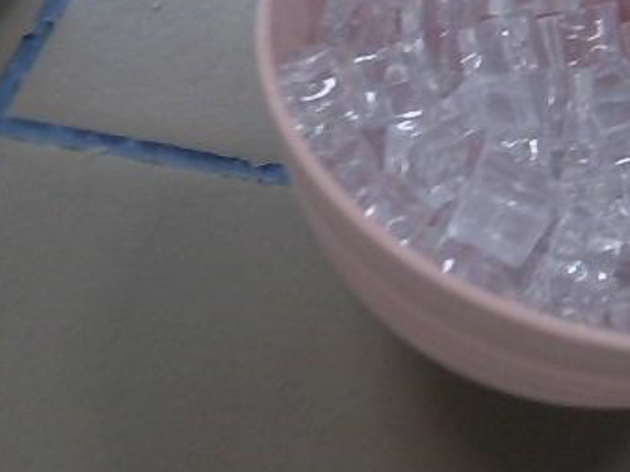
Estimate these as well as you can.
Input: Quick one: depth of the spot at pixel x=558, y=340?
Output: 18.3 centimetres
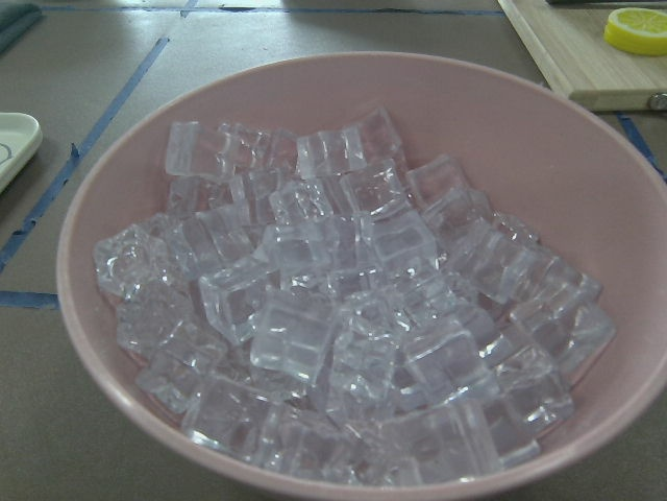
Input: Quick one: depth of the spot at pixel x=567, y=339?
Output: 17.3 centimetres
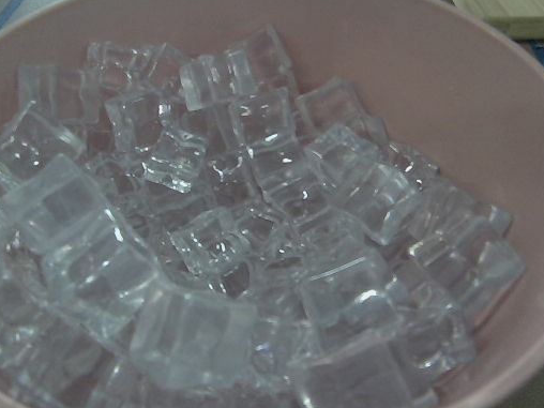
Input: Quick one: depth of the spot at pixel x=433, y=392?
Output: 12.8 centimetres
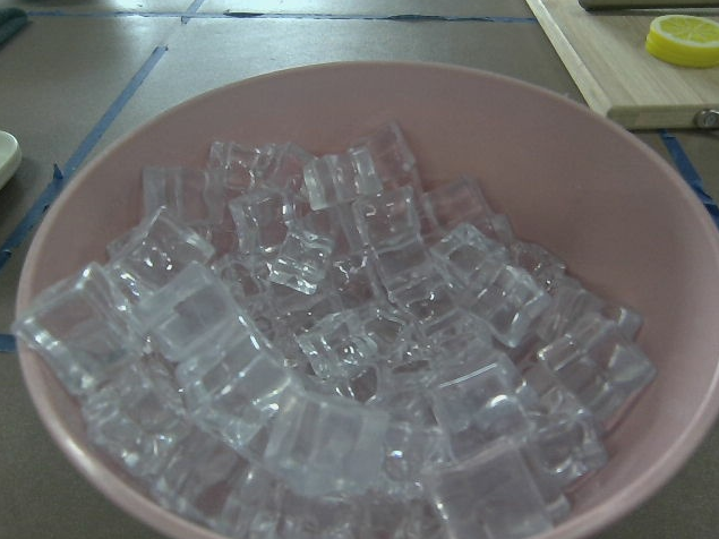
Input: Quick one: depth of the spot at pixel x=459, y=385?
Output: 15.3 centimetres
